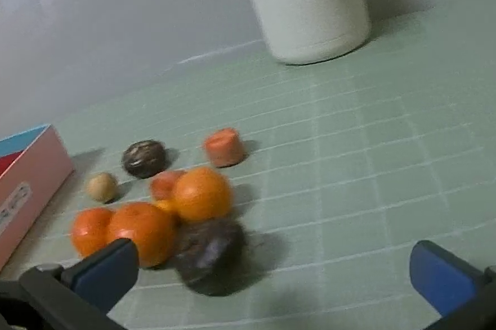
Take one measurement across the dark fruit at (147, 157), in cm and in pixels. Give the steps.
True size ≈ 4.1 cm
Endpoints: (124, 169), (165, 148)
Size in the image = √((165 - 124)² + (169 - 148)²) = 46 px
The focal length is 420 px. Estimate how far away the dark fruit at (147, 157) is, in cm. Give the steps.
Depth = focal length · true size / size in the image = 420 · 4.1 / 46 = 37.4 cm
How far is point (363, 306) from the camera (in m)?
0.18
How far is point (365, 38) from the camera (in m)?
0.48
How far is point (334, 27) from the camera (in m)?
0.45
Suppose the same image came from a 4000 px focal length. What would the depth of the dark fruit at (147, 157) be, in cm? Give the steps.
Depth = focal length · true size / size in the image = 4000 · 4.1 / 46 = 356.5 cm
